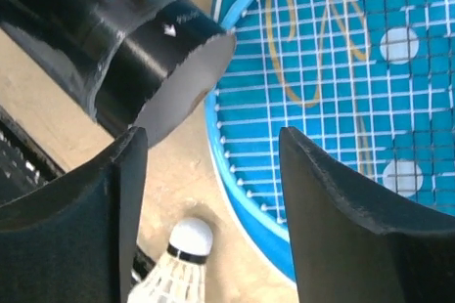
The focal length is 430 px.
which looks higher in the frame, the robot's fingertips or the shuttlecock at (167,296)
the robot's fingertips
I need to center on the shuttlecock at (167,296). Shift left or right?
left
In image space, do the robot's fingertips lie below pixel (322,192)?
no
